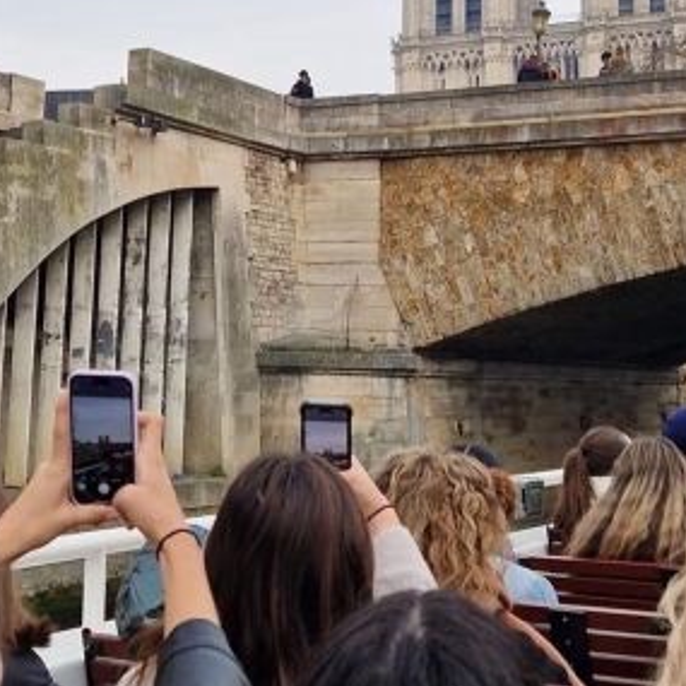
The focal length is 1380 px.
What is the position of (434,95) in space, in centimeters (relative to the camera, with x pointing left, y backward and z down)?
(-120, -1791, -325)

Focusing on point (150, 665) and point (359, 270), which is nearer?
point (150, 665)

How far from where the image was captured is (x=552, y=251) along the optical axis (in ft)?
57.0

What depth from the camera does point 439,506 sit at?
3.92m

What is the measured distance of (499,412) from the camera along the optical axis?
20148 millimetres

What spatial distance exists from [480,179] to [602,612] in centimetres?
1345

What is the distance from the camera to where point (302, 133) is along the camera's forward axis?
60.9 ft

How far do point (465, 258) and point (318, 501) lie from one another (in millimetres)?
15657

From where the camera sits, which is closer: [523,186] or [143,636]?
[143,636]

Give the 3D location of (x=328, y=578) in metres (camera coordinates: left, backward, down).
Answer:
(0.03, -2.39, 0.40)

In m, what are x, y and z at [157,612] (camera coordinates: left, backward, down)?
(0.47, -3.56, 0.68)

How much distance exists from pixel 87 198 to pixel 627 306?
830 cm

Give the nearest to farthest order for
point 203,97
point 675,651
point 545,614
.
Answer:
point 675,651 → point 545,614 → point 203,97

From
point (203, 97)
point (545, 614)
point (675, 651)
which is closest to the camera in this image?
point (675, 651)

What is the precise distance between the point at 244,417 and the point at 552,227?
4524 millimetres

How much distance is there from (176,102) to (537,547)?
9316mm

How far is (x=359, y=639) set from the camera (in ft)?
4.78

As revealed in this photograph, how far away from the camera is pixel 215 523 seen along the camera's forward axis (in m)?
2.51

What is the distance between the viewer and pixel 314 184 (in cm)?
1867

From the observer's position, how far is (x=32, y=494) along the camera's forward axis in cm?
221

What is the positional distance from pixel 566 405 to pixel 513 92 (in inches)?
252

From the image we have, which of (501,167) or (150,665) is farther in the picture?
(501,167)

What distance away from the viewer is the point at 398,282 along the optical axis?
1832 centimetres
